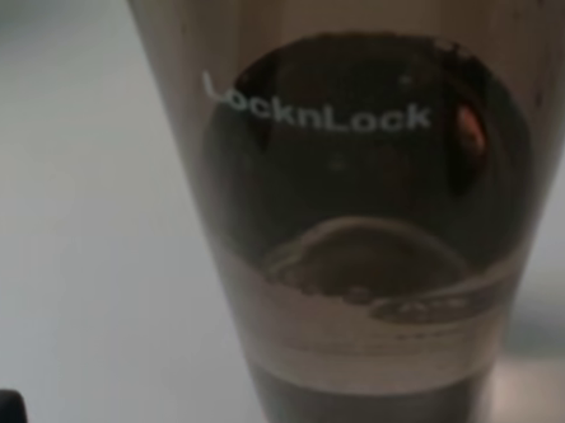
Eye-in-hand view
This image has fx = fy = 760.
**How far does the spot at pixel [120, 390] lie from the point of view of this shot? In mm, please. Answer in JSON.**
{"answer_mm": 218}

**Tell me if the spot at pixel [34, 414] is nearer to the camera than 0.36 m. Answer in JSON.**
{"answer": true}

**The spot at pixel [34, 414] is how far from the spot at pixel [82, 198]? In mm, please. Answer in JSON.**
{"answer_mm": 75}

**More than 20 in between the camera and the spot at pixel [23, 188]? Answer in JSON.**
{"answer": false}

